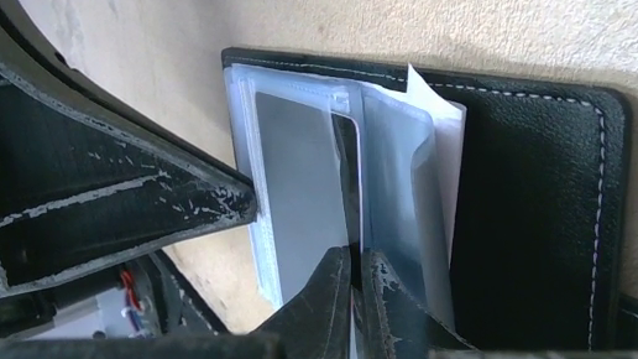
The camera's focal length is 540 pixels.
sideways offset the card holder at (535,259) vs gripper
3.7 cm right
